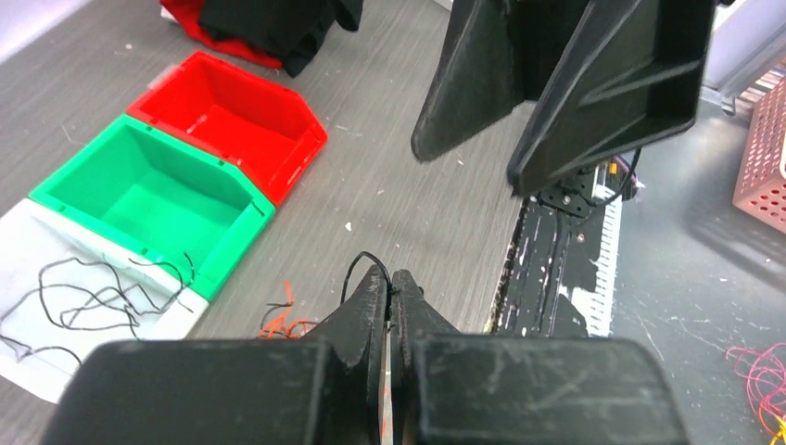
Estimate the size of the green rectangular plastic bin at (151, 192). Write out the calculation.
True size ≈ 18.8 cm
Edges: (80, 152), (247, 248)
Apparent size = sqrt((247 - 80)^2 + (248 - 152)^2) = 193 px
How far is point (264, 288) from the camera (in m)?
0.433
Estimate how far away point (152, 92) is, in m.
0.439
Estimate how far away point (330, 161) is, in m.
0.524
